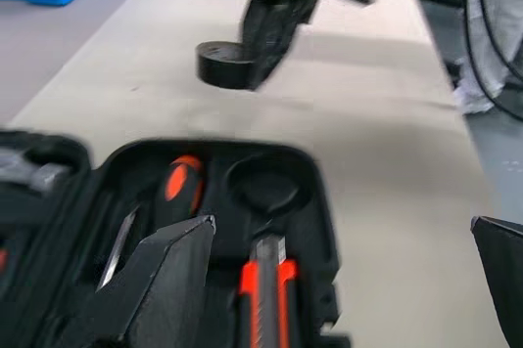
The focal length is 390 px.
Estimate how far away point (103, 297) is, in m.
0.064
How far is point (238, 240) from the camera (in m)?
0.216
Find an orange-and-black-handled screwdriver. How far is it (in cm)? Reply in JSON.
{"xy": [177, 202], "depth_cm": 22.9}
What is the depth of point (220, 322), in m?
0.182
